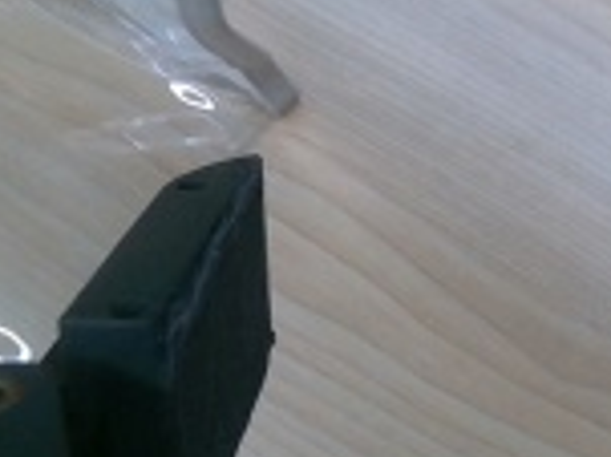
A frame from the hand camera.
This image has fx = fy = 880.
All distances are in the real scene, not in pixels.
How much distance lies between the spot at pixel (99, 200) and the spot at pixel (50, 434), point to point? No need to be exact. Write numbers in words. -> Two hundred thirty-four millimetres.
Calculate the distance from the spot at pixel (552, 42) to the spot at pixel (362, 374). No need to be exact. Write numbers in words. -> One hundred twenty-five millimetres.
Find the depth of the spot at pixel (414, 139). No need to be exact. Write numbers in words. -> Two hundred eighty-four millimetres.
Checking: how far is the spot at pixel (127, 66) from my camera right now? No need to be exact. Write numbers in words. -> Three hundred two millimetres.
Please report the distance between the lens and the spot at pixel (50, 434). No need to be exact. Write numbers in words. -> Sixty-six millimetres.
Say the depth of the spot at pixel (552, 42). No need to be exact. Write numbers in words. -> Two hundred eighty-three millimetres.
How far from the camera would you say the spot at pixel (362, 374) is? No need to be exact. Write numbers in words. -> Two hundred seventy-two millimetres.
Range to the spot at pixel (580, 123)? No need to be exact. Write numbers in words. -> Two hundred seventy-seven millimetres.
